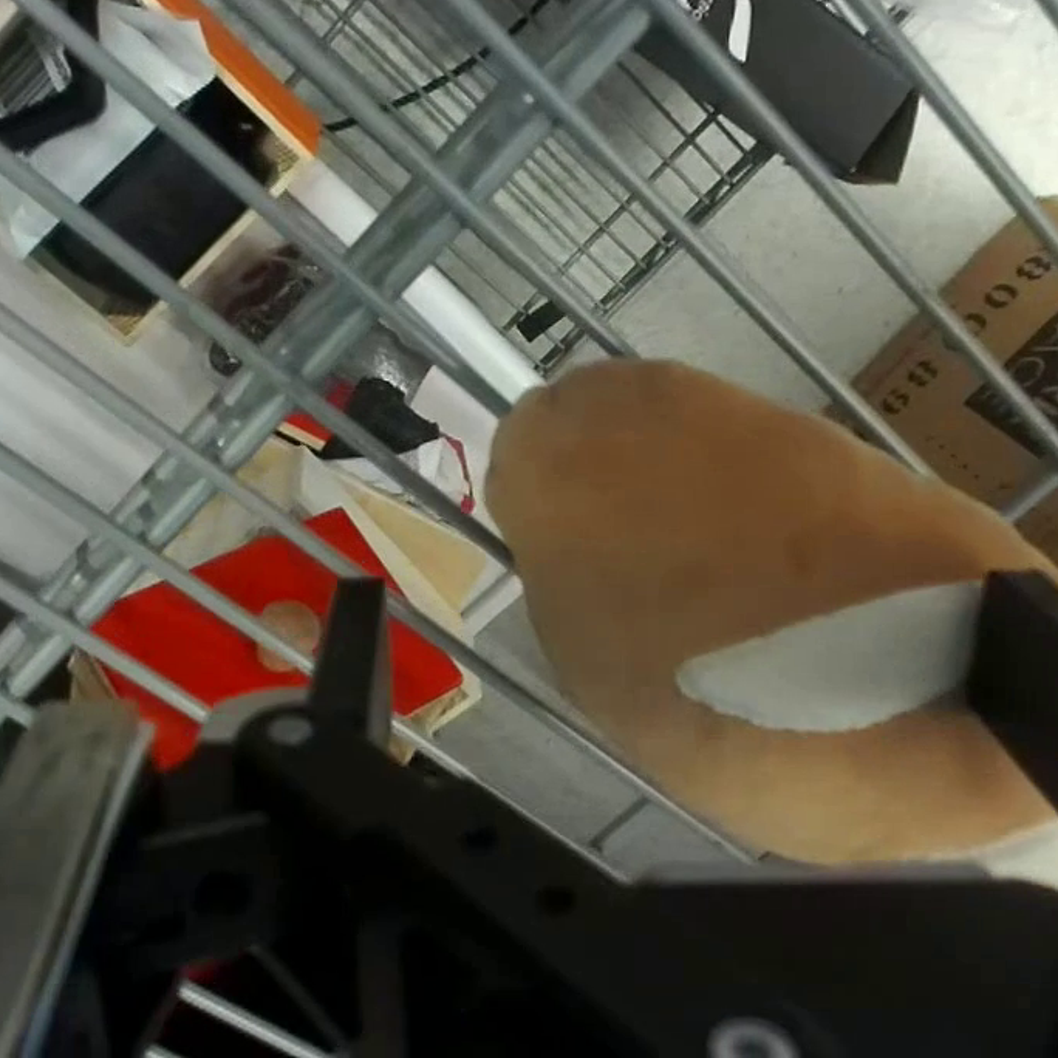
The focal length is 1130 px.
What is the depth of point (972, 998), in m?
0.087
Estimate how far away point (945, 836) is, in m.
0.157
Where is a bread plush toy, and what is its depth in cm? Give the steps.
Location: (750, 565)
Edges: (709, 819), (900, 465)
Apparent size = √((900 - 709)² + (819 - 465)²) = 402 px
Actual size ≈ 5.9 cm
Depth = focal length · actual size / apparent size = 1130 · 5.9 / 402 = 16.6 cm
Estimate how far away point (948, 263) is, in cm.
90.5
